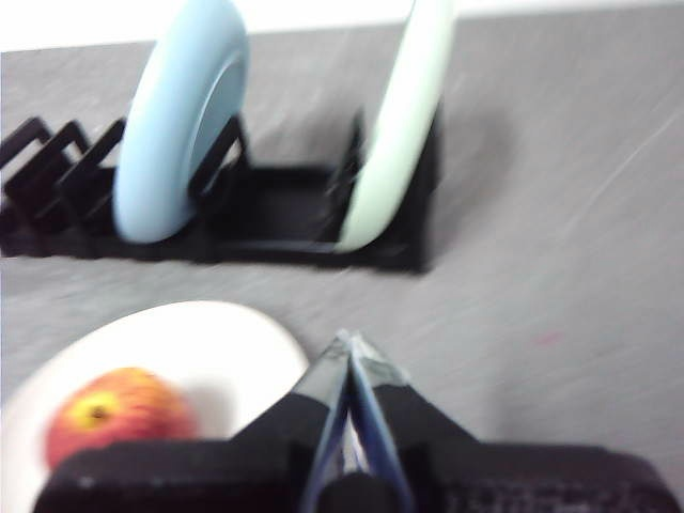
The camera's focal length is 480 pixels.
* **plate (x, y):** x=234, y=347
* **closest to lens, the point at x=521, y=167 or the point at x=391, y=134:** the point at x=391, y=134
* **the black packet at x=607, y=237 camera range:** no black packet in view
* **nearest pick (the point at x=658, y=123, the point at x=99, y=449):** the point at x=99, y=449
* **apple in view:** yes
